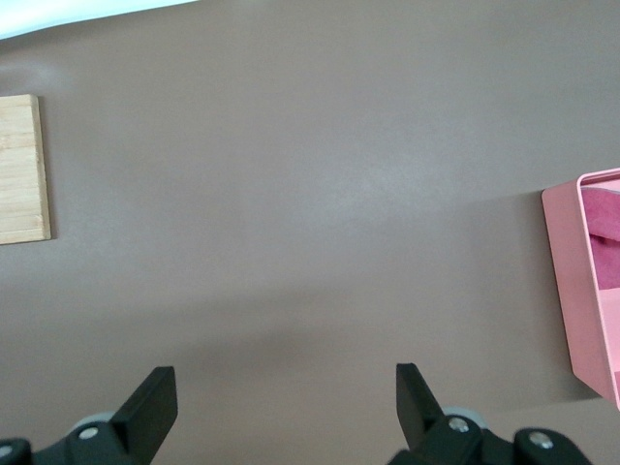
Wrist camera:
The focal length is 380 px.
Any bin in view?
Answer: yes
